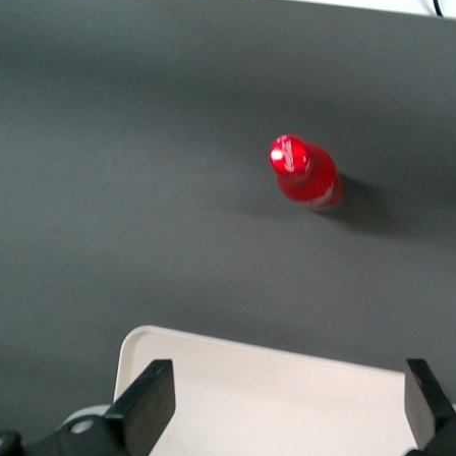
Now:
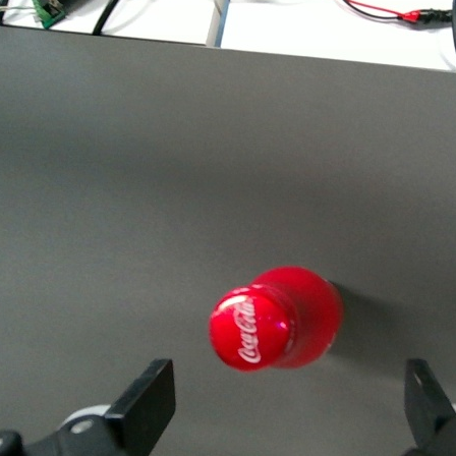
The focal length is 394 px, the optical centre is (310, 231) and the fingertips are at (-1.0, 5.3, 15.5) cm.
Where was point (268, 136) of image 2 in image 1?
[291, 65]
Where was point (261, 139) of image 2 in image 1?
[286, 67]
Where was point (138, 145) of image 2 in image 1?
[196, 70]
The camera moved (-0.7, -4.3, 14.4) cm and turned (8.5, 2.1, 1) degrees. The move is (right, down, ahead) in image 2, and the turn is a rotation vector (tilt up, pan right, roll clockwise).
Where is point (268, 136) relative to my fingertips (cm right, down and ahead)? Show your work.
Same point in image 1: (291, 65)
Lens distortion: small
Corrected for the turn = (291, 65) rotated by (-8.5, -2.1, -1) degrees = (275, 130)
Disparity in x = 275 − 268 = 7 px, too small to triangulate
Depth by eye ≈ 33.3 cm
Right of the camera = (x − centre x) × depth / focal length = (268 − 310) × 33.3 / 394 = -3.5 cm
Down from the camera = (y − centre y) × depth / focal length = (136 − 231) × 33.3 / 394 = -8.0 cm
From the fingertips = (right, down, depth) − fingertips = (-3.5, -8.0, 33.3) − (-1.0, 5.3, 15.5) = (-2.5, -13.3, 17.8) cm
Between the fingers? no
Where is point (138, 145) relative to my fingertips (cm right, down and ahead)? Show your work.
Same point in image 1: (196, 70)
Lens distortion: small
Corrected for the turn = (196, 70) rotated by (-8.5, -2.1, -1) degrees = (184, 135)
Disparity in x = 184 − 138 = 46 px
Pixels from centre = 184 − 310 = -126 px
Depth = (focal length × move right − pixels from centre × move ahead) / disparity = (394 × (-0.7) − (-126) × 14.4) / 46 = (-275.8 − (-1814.4)) / 46 = 1538.6 / 46 = 33.4 cm
Right of the camera = (x − centre x) × depth / focal length = (138 − 310) × 33.4 / 394 = -14.6 cm
Down from the camera = (y − centre y) × depth / focal length = (145 − 231) × 33.4 / 394 = -7.3 cm
From the fingertips = (right, down, depth) − fingertips = (-14.6, -7.3, 33.4) − (-1.0, 5.3, 15.5) = (-13.6, -12.6, 17.9) cm
Between the fingers? no
